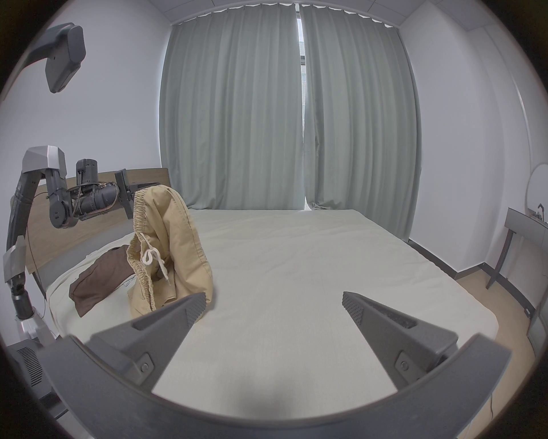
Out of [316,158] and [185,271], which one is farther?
[316,158]

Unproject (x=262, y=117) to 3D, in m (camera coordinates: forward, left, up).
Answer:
(1.198, 0.105, 0.942)

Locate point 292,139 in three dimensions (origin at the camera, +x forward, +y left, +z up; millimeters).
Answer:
(1259, -171, 742)

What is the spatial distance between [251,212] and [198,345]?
3.871 feet

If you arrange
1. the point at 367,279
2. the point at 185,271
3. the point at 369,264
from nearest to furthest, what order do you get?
the point at 185,271
the point at 367,279
the point at 369,264

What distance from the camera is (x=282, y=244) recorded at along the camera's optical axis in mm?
769

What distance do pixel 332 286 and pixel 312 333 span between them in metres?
0.196

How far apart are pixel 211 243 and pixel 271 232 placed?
1.197 feet

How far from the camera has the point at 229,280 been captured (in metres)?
0.503

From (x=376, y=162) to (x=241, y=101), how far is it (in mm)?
1446

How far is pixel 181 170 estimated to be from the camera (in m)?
1.372

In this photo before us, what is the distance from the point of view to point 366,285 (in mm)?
441

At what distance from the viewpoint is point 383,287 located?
1.385 feet

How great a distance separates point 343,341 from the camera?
0.885 feet

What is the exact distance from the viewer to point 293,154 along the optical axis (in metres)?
1.306

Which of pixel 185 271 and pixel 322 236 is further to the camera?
pixel 322 236

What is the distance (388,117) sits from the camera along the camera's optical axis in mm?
1068

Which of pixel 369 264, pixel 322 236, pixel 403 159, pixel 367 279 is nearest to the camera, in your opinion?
pixel 367 279

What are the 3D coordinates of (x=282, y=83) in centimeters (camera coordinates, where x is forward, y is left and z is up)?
(107.7, -8.3, 127.9)

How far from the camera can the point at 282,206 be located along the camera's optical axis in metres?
1.490

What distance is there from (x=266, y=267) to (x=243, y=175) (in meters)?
1.071

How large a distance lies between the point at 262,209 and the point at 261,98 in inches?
42.94

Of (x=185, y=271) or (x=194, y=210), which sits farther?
(x=194, y=210)
